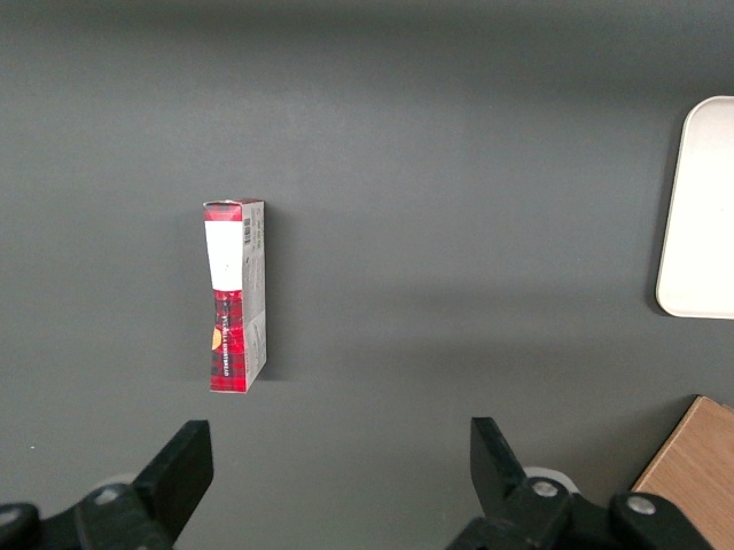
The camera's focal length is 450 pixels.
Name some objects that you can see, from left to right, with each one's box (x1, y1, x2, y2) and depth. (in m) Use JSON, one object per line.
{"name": "red and white box", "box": [204, 199, 266, 393], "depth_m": 0.435}
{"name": "brown wooden block", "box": [633, 396, 734, 550], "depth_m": 0.550}
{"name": "white tray", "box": [657, 96, 734, 319], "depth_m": 0.547}

